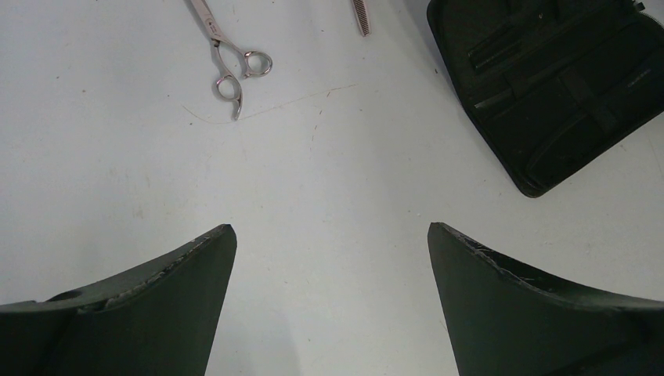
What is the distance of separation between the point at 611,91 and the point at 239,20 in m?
0.378

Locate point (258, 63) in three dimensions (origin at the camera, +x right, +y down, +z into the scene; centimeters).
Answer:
(-7.4, -12.2, 32.7)

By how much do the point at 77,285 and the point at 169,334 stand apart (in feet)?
0.906

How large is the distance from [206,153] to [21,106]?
0.575 feet

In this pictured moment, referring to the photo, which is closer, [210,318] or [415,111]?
[210,318]

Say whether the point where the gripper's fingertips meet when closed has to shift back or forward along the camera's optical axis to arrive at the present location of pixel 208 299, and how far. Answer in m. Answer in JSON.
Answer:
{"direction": "back", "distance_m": 0.032}

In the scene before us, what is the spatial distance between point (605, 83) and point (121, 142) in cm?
47.4

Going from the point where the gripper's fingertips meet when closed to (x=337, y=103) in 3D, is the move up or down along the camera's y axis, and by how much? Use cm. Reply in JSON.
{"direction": "up", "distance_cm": 10.1}

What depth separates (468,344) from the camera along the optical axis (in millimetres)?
106

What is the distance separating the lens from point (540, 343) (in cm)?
6.9

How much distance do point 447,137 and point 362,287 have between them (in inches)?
6.52

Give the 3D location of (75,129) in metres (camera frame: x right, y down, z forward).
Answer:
(-0.240, -0.055, 0.309)

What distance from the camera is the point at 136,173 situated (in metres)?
0.308

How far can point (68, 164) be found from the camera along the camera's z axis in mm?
305

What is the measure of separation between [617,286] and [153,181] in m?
0.450

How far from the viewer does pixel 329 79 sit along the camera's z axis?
1.081ft

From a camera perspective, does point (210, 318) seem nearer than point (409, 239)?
Yes

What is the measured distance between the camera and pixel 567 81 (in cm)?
33.3

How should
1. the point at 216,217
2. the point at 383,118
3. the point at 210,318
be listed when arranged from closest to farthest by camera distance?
the point at 210,318
the point at 216,217
the point at 383,118

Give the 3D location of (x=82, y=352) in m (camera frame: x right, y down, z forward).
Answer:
(-0.046, 0.030, 0.060)

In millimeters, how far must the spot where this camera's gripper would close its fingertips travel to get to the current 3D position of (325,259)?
166

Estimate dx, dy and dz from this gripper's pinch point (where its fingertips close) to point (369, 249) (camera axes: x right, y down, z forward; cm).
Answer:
(3.4, 3.7, 16.3)

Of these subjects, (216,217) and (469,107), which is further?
(469,107)

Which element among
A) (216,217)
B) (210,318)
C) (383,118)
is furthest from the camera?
(383,118)

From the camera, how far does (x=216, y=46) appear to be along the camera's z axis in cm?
32.5

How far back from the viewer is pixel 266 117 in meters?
0.321

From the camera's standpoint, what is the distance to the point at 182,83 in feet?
1.051
